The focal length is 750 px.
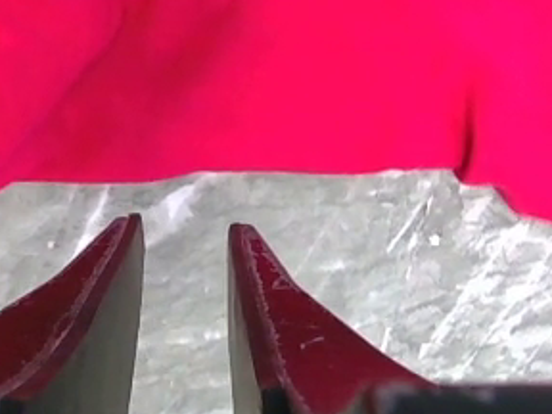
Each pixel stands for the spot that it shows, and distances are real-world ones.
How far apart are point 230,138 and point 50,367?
0.187m

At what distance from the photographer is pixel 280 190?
0.964 ft

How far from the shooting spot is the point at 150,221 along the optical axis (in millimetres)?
276

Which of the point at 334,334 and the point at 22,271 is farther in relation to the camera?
the point at 22,271

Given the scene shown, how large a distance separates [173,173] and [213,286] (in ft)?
0.192

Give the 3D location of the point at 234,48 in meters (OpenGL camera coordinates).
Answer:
(-0.014, 0.052, -0.245)

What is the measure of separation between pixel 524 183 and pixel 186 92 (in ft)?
0.536

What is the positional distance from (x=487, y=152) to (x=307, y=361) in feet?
0.803

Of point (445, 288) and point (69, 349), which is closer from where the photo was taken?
point (69, 349)

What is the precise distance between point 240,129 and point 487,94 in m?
0.103

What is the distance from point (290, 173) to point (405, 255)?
72 mm

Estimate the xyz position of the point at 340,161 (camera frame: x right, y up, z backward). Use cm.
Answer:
(2.4, 1.7, -28.4)

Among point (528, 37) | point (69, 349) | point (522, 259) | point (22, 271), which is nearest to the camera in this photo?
point (69, 349)

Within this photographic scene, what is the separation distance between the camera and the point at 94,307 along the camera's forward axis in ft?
0.326

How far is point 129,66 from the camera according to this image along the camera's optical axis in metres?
0.234

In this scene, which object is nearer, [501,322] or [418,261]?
[418,261]

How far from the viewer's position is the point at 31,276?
0.265m

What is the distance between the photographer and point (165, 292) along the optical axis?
0.291 m

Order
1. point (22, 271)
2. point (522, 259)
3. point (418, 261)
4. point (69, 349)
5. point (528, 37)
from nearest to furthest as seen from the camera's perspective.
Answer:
point (69, 349)
point (22, 271)
point (528, 37)
point (418, 261)
point (522, 259)

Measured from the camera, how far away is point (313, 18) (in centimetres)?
25.2

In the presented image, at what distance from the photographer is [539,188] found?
33.8 centimetres

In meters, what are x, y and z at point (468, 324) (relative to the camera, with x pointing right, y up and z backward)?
(0.089, -0.055, -0.365)

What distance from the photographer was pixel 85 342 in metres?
0.094
